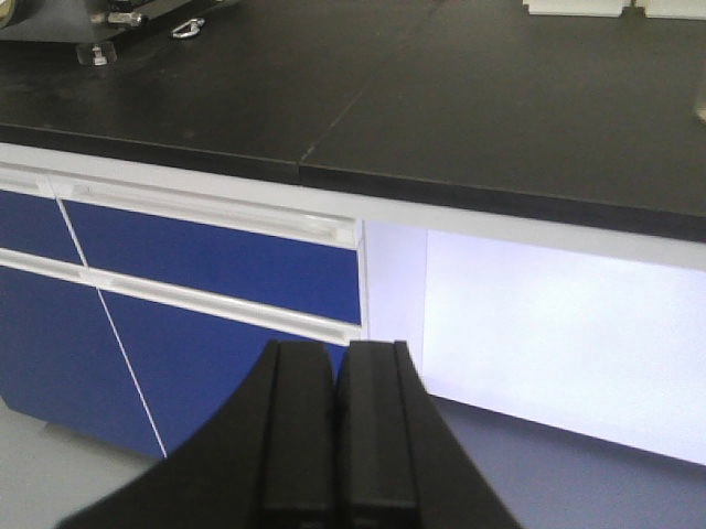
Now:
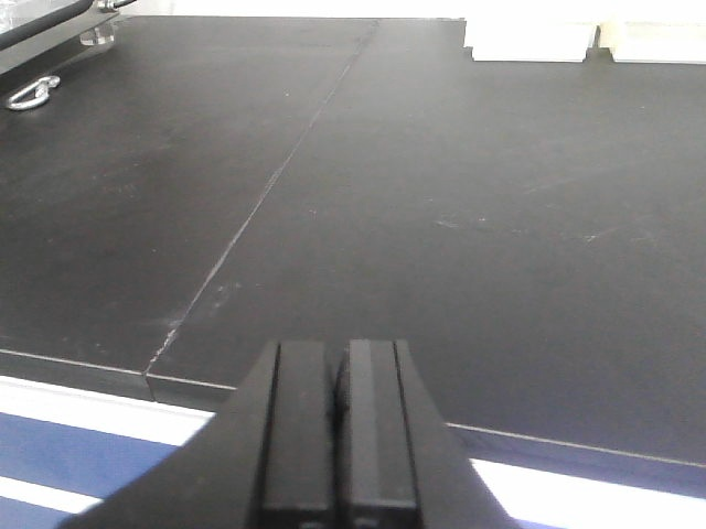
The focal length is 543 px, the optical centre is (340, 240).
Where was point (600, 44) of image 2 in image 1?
[636, 4]
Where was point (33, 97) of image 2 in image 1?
[188, 30]
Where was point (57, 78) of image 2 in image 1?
[203, 20]
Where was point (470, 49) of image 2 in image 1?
[527, 6]
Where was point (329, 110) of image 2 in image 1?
[410, 46]
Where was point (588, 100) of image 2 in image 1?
[613, 44]
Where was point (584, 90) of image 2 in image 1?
[612, 37]
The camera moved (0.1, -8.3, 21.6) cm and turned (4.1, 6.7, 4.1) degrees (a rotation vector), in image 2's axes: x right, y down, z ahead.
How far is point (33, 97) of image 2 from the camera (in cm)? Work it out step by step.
In image 1: (188, 30)
Lens distortion: small
Without the rotation = (188, 30) rotated by (-4.1, -6.7, -4.1) degrees = (108, 80)
Shift in x = 108 − 33 = 75 px
Pixels from centre = 108 − 340 = -232 px
Depth = (focal length × move right − pixels from centre × move ahead) ÷ shift = (543 × 0.1 − (-232) × 21.6) ÷ 75 = (54.3 − (-5011.2)) ÷ 75 = 5065.5 ÷ 75 = 67.5 cm
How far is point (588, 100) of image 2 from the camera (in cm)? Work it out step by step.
In image 1: (613, 44)
Lens distortion: small
Without the rotation = (613, 44) rotated by (-4.1, -6.7, -4.1) degrees = (520, 80)
Shift in x = 520 − 588 = -68 px
Pixels from centre = 520 − 340 = 180 px
Depth = (focal length × move right − pixels from centre × move ahead) ÷ shift = (543 × 0.1 − 180 × 21.6) ÷ (-68) = (54.3 − 3888) ÷ (-68) = -3833.7 ÷ (-68) = 56.4 cm
